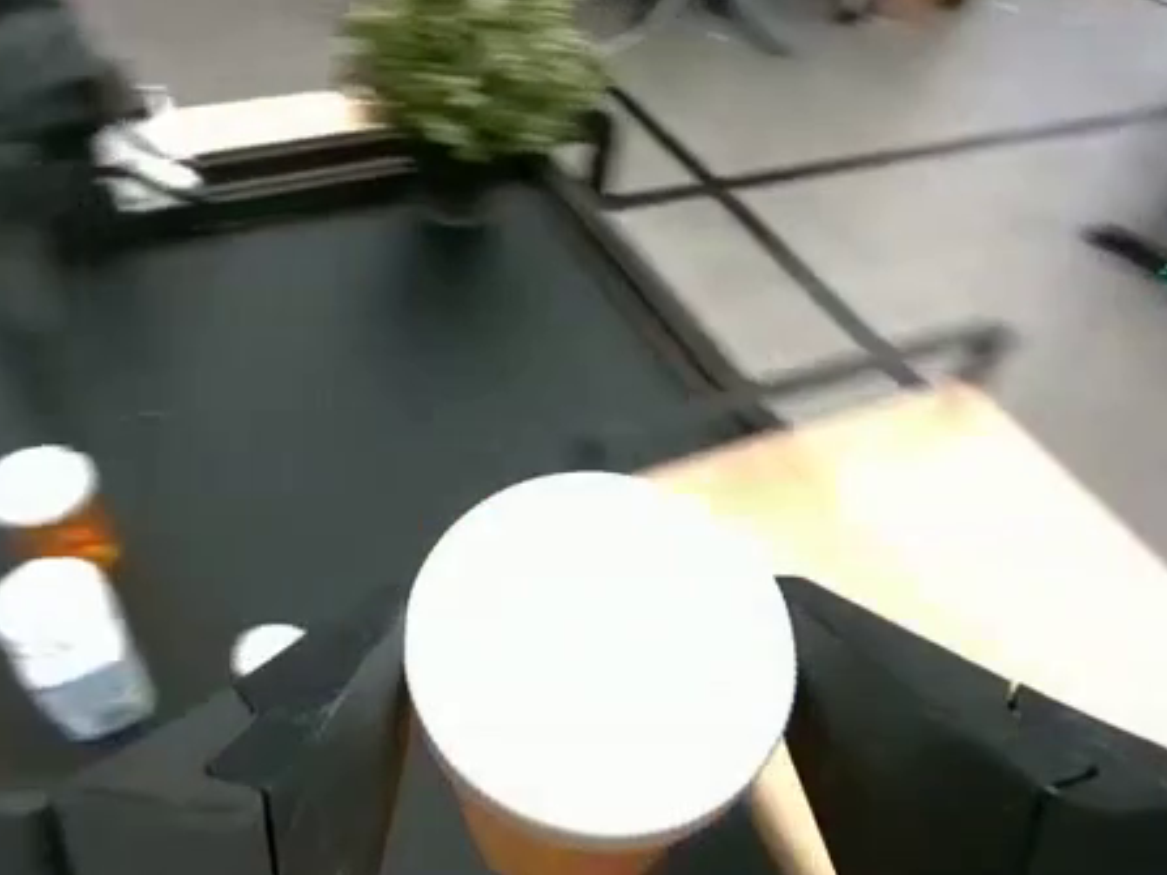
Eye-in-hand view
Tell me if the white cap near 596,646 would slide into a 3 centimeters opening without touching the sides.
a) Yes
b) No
b
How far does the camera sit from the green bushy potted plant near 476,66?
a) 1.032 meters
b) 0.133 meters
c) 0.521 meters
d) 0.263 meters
c
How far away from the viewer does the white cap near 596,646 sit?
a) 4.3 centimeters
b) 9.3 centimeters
b
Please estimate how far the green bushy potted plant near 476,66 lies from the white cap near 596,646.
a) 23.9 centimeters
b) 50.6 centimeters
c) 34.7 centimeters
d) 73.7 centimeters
b
